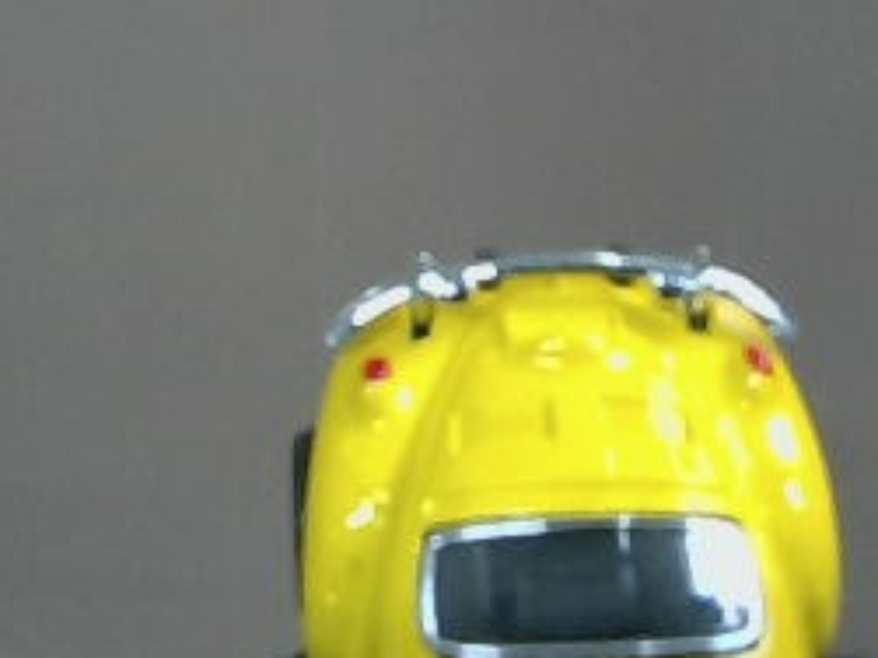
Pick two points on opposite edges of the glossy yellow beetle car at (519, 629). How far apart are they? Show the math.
Actual size ≈ 4.4 cm
Opposite edges: (306, 629), (830, 629)
Apparent size = 830 - 306 = 524 px
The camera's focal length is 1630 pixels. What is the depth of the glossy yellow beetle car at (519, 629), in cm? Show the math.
Distance = focal length × actual size / apparent size = 1630 × 4.4 / 524 = 13.7 cm
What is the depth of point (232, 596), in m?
0.228
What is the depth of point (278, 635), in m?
0.229
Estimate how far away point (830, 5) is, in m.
0.225
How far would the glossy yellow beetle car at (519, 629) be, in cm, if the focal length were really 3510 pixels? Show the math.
Distance = focal length × actual size / apparent size = 3510 × 4.4 / 524 = 29.5 cm
